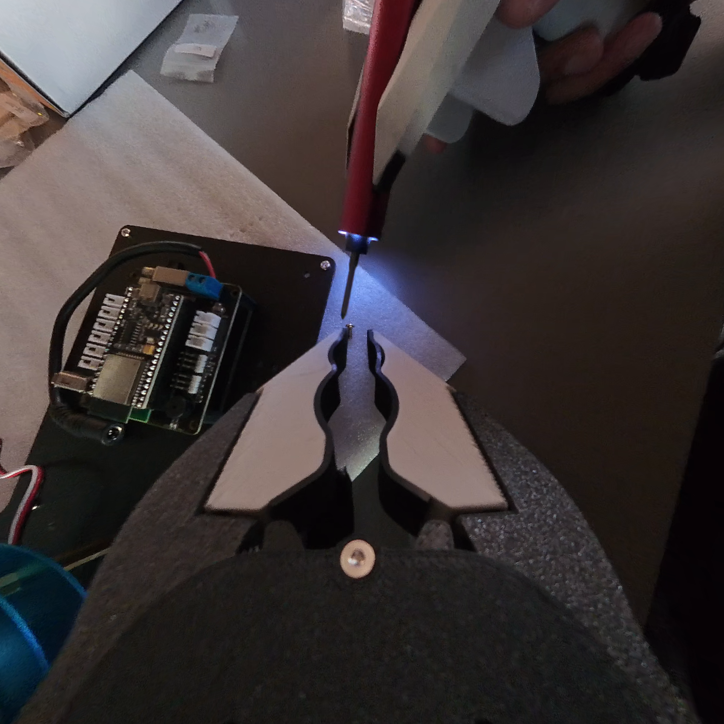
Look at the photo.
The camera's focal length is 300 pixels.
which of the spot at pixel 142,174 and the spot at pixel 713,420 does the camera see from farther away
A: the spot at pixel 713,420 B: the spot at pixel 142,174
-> B
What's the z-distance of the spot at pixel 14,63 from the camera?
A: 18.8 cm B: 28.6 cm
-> A
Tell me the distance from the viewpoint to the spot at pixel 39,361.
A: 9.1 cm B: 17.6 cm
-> B
